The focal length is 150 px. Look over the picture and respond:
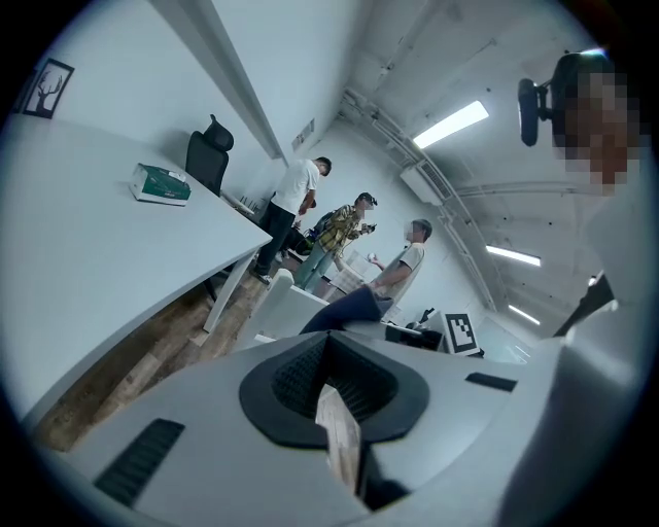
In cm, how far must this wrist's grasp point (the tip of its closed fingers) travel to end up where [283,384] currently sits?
5.6

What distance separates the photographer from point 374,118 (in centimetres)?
188.3

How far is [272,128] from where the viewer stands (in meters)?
1.28

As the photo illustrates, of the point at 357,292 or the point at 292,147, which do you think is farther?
the point at 292,147

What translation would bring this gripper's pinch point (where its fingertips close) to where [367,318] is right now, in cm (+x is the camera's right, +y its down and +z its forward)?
(4.1, 1.9, 7.1)

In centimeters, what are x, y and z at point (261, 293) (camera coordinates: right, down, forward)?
(-68.0, 34.7, 150.9)

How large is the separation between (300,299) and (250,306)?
123.0 centimetres

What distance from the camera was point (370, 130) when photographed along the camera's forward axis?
2.50m

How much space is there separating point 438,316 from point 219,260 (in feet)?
1.34

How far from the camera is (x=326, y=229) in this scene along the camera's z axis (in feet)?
6.20

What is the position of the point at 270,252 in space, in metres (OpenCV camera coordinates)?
(-0.625, -0.083, 1.651)

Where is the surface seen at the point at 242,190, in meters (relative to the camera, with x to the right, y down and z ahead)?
(-1.215, -0.998, 1.966)

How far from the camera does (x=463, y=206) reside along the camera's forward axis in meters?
2.23

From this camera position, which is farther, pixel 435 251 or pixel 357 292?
pixel 435 251

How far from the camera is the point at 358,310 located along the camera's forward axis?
0.18 m

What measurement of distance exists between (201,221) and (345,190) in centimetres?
298.9

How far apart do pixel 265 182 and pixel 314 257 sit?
166.8 cm

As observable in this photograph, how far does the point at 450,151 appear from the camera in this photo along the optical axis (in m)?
1.86

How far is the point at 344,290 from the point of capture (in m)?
1.68

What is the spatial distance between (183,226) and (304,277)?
1.73 metres

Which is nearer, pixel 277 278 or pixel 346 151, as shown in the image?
pixel 277 278

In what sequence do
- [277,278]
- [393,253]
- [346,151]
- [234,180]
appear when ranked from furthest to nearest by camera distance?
1. [393,253]
2. [346,151]
3. [234,180]
4. [277,278]

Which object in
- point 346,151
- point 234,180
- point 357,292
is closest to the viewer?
point 357,292

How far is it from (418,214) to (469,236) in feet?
5.21

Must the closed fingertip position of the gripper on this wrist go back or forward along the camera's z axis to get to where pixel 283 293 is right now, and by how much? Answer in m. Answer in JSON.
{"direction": "forward", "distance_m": 0.121}

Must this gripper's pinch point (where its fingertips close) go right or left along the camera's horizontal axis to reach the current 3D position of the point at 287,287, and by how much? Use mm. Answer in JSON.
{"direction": "left", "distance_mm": 67}

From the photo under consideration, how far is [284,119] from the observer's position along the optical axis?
1339mm
